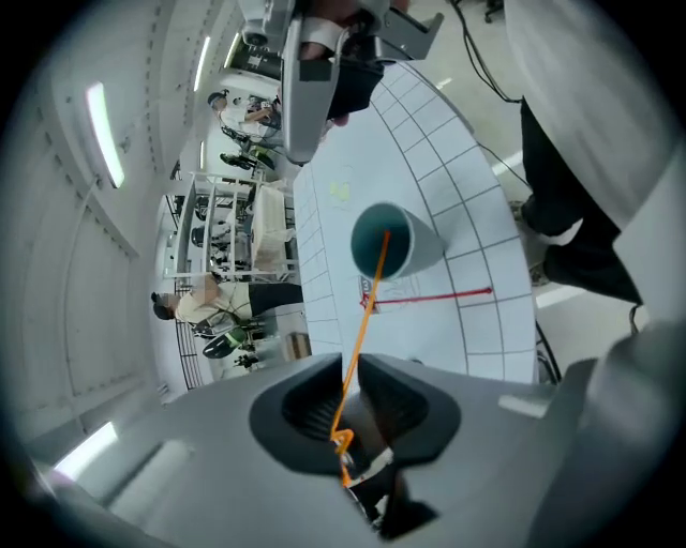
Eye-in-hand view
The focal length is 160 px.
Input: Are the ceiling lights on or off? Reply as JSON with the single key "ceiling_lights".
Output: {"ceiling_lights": "on"}
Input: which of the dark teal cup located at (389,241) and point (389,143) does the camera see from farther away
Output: Point (389,143).
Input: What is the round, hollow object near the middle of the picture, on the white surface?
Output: It is a teal cup with its open top facing you.
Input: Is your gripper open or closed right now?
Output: Your gripper looks closed, with its jaws pinched around a thin orange strand.
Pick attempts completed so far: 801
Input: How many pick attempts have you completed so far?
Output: 801 pick attempts
